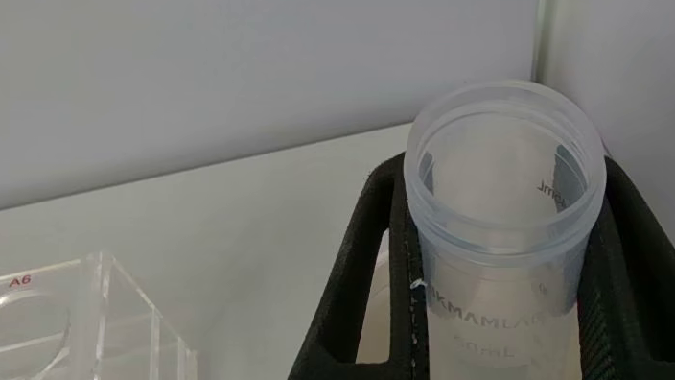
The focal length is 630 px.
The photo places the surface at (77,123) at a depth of 0.30 m.
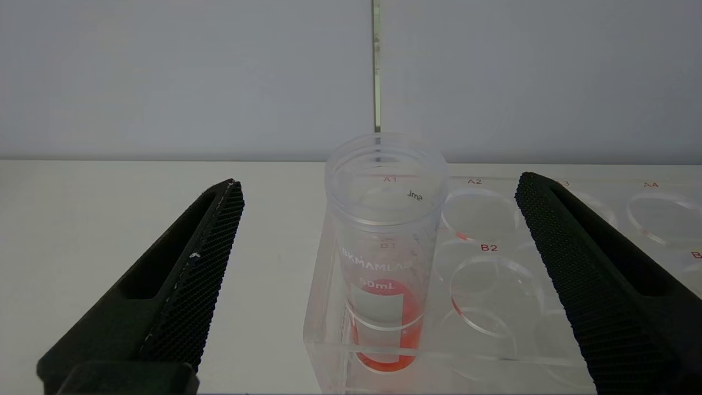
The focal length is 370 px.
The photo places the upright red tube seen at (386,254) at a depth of 0.09 m.
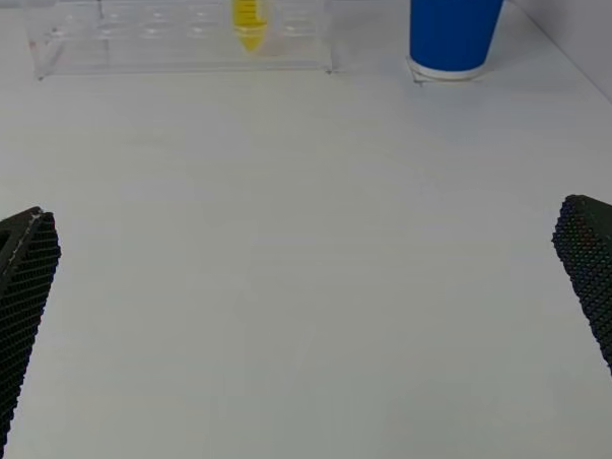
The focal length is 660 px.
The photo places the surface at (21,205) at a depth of 0.37 m.
